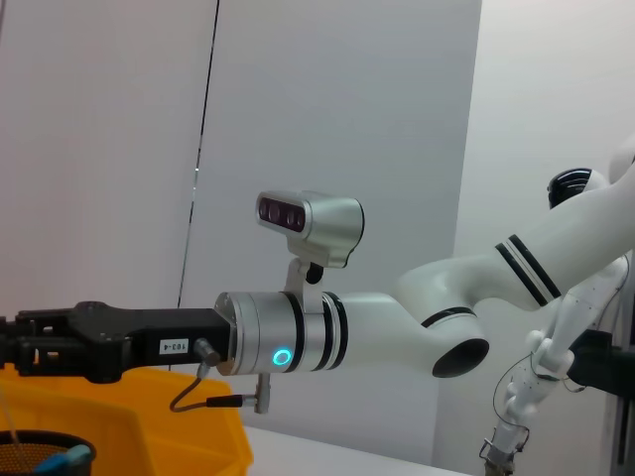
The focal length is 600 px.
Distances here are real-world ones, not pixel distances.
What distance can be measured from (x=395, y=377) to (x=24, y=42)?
0.602 metres

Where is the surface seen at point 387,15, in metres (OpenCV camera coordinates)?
(0.111, -0.328, 0.886)

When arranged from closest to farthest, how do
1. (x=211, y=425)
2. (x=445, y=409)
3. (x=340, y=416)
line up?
(x=211, y=425) → (x=340, y=416) → (x=445, y=409)

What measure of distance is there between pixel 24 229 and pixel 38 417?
0.222 m

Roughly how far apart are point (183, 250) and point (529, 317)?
1.523m

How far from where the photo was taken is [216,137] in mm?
920

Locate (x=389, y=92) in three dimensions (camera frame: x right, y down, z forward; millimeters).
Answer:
(113, -214, 876)

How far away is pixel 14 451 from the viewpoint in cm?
40.0

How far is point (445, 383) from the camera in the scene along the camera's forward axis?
83.24 inches

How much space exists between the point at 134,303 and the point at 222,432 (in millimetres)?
316

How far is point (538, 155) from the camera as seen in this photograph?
7.027ft

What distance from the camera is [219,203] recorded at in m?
0.910

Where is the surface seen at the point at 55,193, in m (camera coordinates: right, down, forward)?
(-0.268, -0.049, 0.640)

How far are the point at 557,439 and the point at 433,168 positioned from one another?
161.3cm

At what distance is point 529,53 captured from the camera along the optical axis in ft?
7.090

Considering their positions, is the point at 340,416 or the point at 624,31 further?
the point at 624,31

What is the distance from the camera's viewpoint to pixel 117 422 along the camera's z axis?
16.90 inches

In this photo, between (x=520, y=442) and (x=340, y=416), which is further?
(x=520, y=442)

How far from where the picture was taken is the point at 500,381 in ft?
6.745

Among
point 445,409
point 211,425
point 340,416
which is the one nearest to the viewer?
point 211,425

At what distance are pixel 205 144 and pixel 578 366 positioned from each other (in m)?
1.293

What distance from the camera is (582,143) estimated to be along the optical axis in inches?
84.00

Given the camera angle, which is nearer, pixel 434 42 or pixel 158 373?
pixel 158 373
